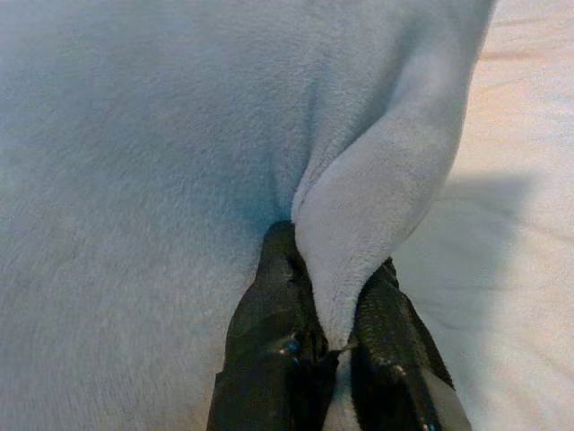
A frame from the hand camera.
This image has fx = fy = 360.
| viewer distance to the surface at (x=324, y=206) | 8 centimetres |
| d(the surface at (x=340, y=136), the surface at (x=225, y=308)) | 5 centimetres |
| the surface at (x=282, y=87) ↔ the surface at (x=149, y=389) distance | 8 centimetres |
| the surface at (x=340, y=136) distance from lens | 10 centimetres |
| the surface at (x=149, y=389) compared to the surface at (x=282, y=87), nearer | The surface at (x=149, y=389) |
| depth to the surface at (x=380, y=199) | 8 centimetres |
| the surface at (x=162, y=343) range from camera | 8 centimetres |
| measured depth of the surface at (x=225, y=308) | 9 centimetres |
